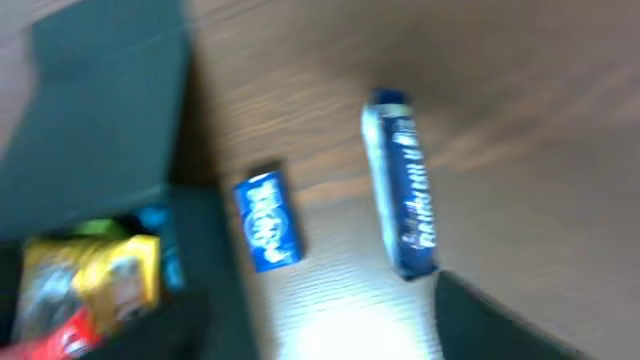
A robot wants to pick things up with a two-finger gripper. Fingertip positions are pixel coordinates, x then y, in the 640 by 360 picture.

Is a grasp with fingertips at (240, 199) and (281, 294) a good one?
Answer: No

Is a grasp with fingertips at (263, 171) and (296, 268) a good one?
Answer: Yes

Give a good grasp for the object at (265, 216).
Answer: [[253, 174], [294, 269]]

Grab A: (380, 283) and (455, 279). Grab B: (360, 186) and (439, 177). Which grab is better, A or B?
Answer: B

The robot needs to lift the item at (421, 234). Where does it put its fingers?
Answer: [[364, 190], [436, 178]]

